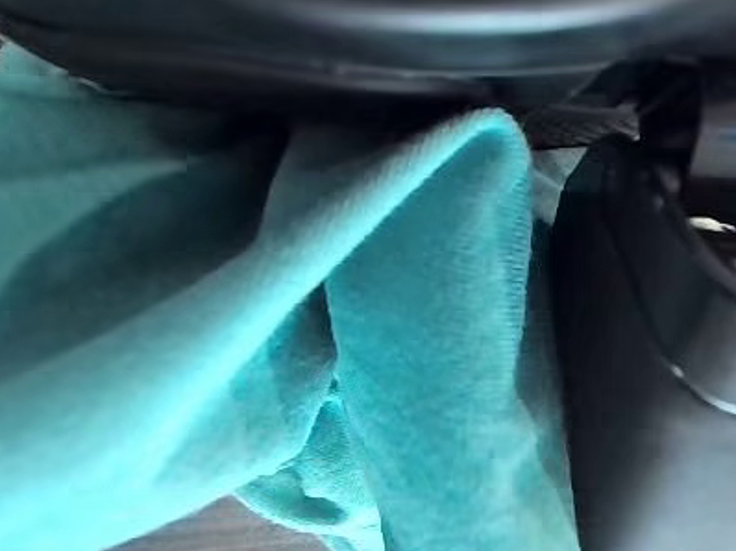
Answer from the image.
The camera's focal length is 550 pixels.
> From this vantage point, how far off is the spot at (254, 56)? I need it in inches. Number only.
2
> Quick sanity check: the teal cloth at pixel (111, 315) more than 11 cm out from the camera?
No
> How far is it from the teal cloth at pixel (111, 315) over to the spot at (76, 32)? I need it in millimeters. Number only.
29
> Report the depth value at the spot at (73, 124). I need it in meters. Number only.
0.07
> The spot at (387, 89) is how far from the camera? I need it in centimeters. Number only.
6
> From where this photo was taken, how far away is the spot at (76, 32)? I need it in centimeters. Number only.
6
